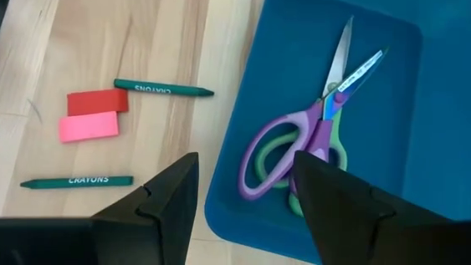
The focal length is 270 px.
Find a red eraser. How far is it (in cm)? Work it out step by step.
Location: (98, 101)
Opposite edges: (67, 104), (127, 99)
Apparent size = √((127 - 67)² + (104 - 99)²) = 60 px
Actual size ≈ 5.0 cm
Distance = focal length · actual size / apparent size = 270 · 5.0 / 60 = 22.5 cm
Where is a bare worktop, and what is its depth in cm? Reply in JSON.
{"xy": [76, 30], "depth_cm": 24.9}
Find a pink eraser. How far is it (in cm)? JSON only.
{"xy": [89, 127], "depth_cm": 22.7}
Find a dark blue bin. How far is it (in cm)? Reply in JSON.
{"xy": [419, 89], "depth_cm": 26.2}
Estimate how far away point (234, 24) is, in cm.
26.4
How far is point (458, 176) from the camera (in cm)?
20.4
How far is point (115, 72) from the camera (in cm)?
24.4
